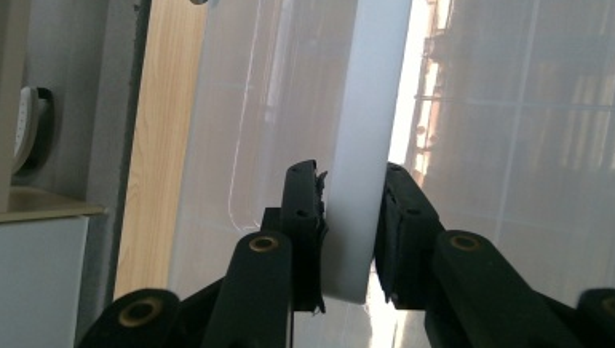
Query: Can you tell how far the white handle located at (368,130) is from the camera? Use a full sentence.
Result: The camera sees the white handle located at (368,130) at a depth of 3.5 in.
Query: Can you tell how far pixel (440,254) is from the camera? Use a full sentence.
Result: The camera sees pixel (440,254) at a depth of 2.8 in.
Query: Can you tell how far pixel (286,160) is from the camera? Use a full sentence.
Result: The camera sees pixel (286,160) at a depth of 13.4 in.
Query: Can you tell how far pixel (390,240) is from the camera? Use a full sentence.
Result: The camera sees pixel (390,240) at a depth of 3.4 in.
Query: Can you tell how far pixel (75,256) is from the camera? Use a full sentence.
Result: The camera sees pixel (75,256) at a depth of 51.7 in.
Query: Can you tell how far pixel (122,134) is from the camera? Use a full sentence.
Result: The camera sees pixel (122,134) at a depth of 54.3 in.
